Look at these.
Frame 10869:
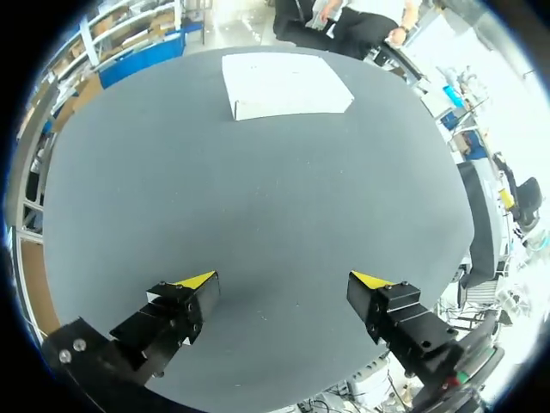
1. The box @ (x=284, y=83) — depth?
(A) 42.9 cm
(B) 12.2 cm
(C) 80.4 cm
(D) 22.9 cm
D
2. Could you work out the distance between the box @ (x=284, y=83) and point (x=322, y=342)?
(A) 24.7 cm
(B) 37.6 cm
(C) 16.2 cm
B
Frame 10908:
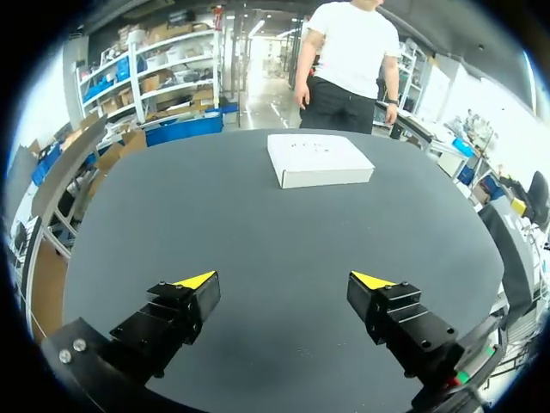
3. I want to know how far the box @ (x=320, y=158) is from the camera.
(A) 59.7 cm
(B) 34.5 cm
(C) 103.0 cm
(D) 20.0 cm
B
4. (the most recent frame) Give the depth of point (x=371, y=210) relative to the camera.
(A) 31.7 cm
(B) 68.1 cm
A
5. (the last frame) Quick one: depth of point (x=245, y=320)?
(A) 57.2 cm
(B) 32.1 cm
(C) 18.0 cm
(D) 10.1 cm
C
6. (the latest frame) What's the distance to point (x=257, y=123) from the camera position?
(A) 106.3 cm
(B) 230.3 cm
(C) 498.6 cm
B
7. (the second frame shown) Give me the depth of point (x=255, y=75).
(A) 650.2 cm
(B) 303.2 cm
B
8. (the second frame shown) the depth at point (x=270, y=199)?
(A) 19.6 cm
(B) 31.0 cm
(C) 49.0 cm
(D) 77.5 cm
B
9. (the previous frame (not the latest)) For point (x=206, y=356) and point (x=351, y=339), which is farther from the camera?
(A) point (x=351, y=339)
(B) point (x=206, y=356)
A
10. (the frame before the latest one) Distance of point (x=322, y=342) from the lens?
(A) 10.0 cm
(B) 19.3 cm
B
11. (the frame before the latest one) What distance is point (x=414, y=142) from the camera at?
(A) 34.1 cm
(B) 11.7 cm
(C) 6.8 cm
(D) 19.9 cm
A
